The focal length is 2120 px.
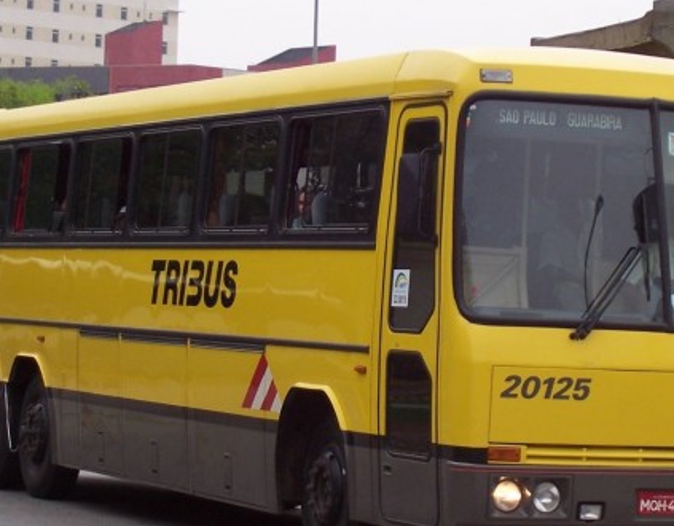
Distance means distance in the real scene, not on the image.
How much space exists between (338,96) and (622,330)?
2.63m

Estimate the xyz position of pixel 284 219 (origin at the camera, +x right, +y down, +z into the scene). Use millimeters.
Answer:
(-344, -287, 13864)

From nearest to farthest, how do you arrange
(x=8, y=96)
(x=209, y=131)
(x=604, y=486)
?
(x=604, y=486), (x=209, y=131), (x=8, y=96)

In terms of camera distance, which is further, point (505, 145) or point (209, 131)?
point (209, 131)

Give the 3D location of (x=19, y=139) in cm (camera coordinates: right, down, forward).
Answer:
(-284, -111, 1905)

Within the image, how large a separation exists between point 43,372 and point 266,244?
436 cm

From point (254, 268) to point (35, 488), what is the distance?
4.73m

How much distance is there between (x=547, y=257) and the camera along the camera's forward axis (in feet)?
38.9

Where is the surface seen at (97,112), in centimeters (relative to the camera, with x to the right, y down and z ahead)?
(-197, -124, 1746)

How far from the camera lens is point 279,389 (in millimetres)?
13734

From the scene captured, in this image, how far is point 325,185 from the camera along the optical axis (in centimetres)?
1344

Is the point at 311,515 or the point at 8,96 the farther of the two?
the point at 8,96

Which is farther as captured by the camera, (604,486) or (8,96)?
(8,96)

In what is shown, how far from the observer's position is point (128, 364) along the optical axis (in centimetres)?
1613

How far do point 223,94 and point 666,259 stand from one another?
427cm

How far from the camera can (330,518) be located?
1313cm

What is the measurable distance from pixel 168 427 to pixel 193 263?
4.13 ft

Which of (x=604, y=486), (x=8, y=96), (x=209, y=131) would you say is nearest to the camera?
(x=604, y=486)

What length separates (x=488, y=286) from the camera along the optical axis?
11783 millimetres

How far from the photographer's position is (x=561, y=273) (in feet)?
38.9

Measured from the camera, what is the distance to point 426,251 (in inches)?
475

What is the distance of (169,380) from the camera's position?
607 inches

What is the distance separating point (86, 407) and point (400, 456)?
5366 millimetres
